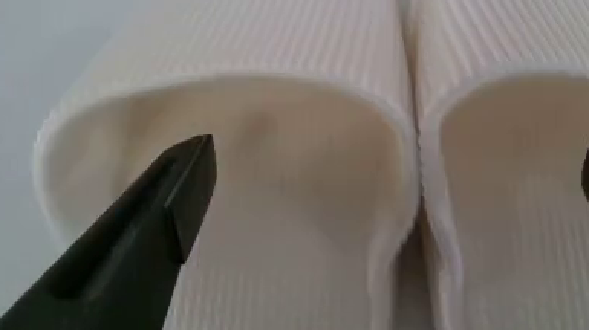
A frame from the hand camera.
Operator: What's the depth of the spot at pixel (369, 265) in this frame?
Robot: 17.6 centimeters
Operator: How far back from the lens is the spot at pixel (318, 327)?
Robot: 16.6 centimeters
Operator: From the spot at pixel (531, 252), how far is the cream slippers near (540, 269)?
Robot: 0.7 centimeters
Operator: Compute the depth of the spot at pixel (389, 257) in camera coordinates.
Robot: 17.6 centimeters
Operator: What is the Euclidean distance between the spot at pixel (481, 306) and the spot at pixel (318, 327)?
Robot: 5.5 centimeters
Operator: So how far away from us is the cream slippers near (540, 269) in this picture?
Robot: 16.4 centimeters
